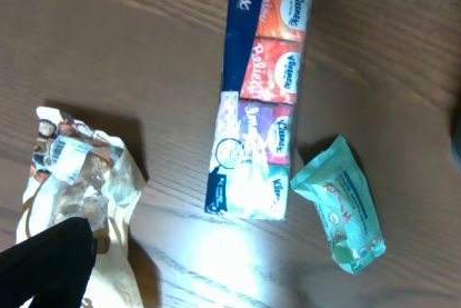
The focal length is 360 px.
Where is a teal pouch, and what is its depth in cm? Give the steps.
Position in the image: (330, 182)
Endpoints: (315, 158), (374, 258)
Size in pixels = √((374 − 315)² + (258 − 158)²) = 116 px
Real size ≈ 11.5 cm
Distance = focal length × real size / size in pixels = 360 × 11.5 / 116 = 35.7 cm
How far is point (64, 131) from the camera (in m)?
0.365
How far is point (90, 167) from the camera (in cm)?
34.1
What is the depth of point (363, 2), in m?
0.378
